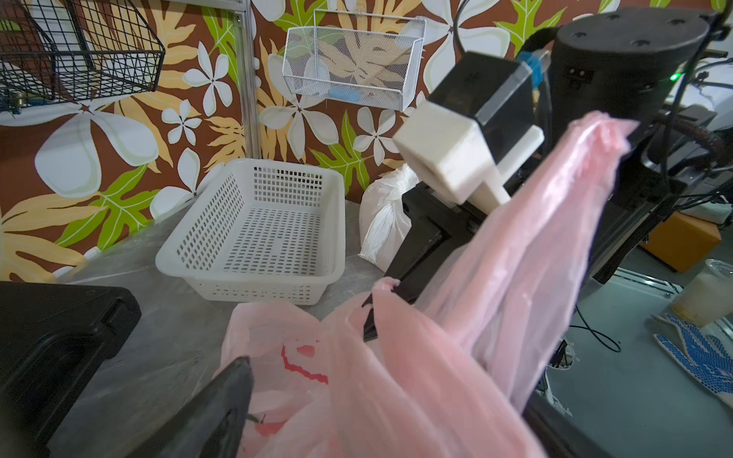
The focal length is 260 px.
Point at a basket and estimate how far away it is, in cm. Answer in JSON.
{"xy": [255, 244], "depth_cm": 54.4}
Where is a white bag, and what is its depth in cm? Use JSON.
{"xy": [385, 224], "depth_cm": 47.4}
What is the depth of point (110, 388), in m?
0.321
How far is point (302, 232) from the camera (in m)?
0.596
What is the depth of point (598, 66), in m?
0.121
